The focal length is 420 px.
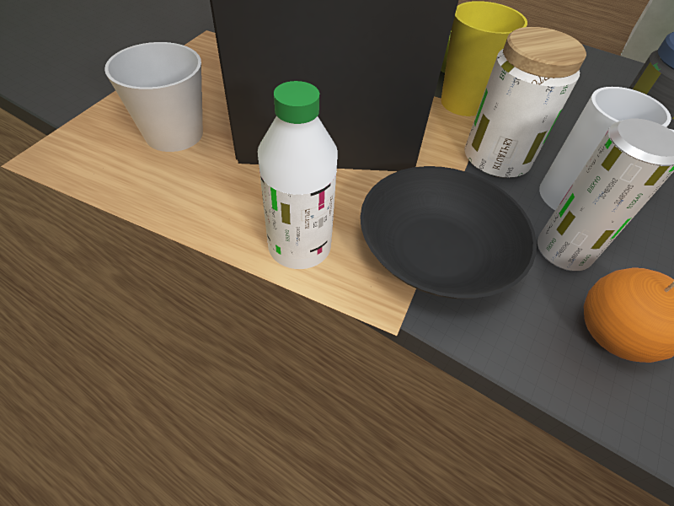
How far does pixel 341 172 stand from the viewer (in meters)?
0.467

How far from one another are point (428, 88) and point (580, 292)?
0.759 feet

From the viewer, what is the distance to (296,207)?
321 millimetres

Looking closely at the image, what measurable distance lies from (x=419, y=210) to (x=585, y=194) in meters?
0.145

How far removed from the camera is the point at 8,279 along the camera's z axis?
1455mm

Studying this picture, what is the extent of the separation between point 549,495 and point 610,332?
1.071 metres

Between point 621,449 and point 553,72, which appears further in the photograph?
point 553,72

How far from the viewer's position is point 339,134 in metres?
0.435

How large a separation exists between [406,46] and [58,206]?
5.736 feet

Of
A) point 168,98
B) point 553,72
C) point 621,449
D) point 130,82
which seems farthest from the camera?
point 130,82

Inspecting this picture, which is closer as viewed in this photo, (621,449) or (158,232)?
(621,449)

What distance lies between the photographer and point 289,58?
37.3cm

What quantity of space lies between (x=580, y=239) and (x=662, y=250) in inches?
5.06

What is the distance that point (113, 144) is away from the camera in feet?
1.555

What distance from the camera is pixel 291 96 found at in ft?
0.907

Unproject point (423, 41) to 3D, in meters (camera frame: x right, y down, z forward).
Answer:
(0.073, -0.179, 0.361)

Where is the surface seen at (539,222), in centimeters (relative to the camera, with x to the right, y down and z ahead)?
(20.8, -3.2, 43.7)

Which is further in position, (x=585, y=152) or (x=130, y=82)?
(x=130, y=82)

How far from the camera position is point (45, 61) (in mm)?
573

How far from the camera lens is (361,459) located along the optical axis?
1.165 meters

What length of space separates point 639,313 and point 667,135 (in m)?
0.132

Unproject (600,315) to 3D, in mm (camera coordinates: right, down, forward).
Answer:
(200, 48, 323)

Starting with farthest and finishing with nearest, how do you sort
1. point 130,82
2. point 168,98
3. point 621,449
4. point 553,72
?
1. point 130,82
2. point 168,98
3. point 553,72
4. point 621,449
